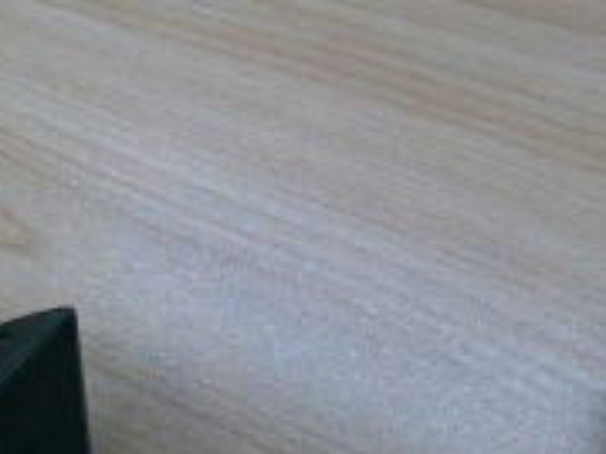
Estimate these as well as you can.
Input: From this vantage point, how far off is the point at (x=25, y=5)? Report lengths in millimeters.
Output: 151 mm from the camera.
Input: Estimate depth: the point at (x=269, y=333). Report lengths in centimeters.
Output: That's 11.0 cm.
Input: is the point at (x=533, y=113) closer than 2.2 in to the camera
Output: No
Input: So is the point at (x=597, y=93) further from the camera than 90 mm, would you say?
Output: Yes
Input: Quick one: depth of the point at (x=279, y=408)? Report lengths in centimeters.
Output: That's 10.3 cm.
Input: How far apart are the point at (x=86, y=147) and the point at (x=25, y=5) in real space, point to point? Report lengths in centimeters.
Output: About 4.1 cm.
